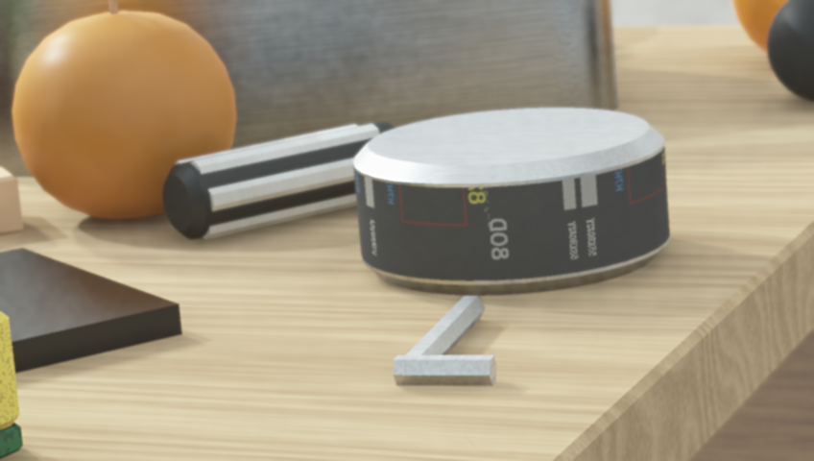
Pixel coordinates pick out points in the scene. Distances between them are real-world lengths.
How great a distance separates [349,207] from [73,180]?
85 millimetres

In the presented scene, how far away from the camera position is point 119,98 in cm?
78.2

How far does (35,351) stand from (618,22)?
3224 mm

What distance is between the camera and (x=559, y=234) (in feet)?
2.235

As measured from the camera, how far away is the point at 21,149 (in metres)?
0.805

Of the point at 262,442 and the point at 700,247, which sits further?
the point at 700,247

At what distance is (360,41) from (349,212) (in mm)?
116

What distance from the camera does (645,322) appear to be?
0.651 metres

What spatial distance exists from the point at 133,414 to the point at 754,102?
37.8 cm

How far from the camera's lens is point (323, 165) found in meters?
0.790

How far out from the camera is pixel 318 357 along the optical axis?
64.3 centimetres

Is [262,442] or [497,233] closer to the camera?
[262,442]

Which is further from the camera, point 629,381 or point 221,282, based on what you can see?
point 221,282

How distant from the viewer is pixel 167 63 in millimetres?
790

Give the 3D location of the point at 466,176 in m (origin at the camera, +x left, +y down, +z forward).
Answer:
(-0.016, -0.014, 0.680)

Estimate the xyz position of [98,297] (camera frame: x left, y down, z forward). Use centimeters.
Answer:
(8.1, 1.7, 68.6)

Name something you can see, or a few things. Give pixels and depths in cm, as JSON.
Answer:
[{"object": "hex key", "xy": [437, 348], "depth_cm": 62.4}]

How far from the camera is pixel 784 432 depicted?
3411 mm
